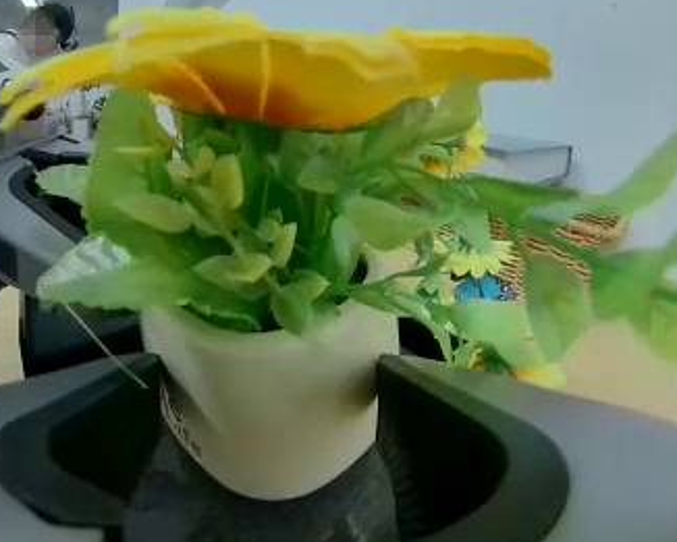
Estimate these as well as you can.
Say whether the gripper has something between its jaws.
Yes, it does.

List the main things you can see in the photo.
A potted plant with a large yellow flower, gripper jaws, a wicker basket with smaller yellow flowers, a grey box-like object and part of a person.

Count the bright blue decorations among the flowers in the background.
Just one.

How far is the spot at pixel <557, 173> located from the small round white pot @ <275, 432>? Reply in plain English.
My estimate is 352 mm.

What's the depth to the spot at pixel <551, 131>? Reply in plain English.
333 mm from the camera.

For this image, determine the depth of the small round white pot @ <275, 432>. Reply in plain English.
The camera is 90 mm from the small round white pot @ <275, 432>.

